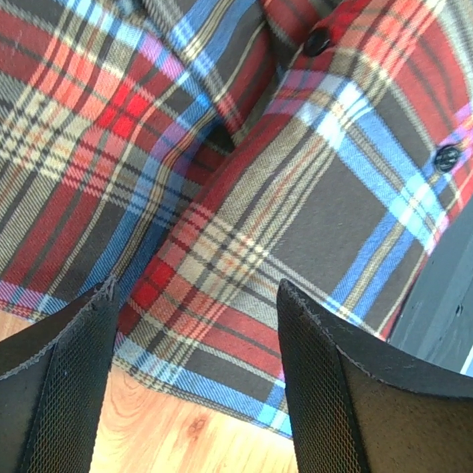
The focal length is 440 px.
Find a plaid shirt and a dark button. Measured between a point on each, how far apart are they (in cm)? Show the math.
Plaid shirt: at (36, 140), depth ≈ 14.1 cm
Dark button: at (318, 40), depth ≈ 16.0 cm
Difference across the image ≈ 10.6 cm
Depth difference = 16.0 − 14.1 = 1.9 cm
Straight-line distance = √(difference across the image² + depth difference²) = √(10.6² + 1.9²) = 10.8 cm
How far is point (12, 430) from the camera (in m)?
0.064
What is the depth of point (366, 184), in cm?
16.8
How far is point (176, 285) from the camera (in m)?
0.158
